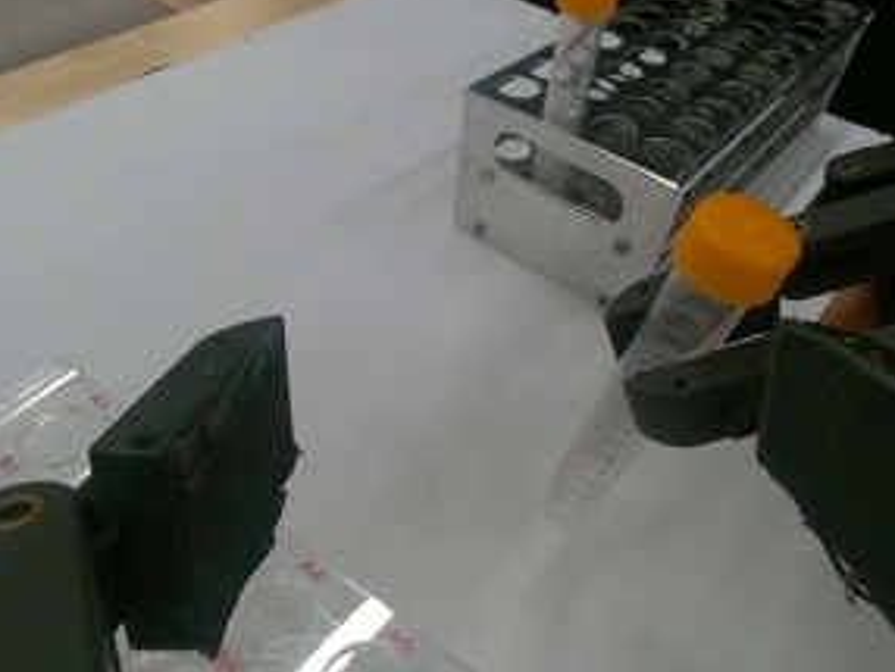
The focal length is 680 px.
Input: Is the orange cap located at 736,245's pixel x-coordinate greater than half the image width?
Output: Yes
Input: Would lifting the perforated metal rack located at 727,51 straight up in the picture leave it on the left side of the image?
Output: No
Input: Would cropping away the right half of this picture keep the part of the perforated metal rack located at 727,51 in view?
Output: No
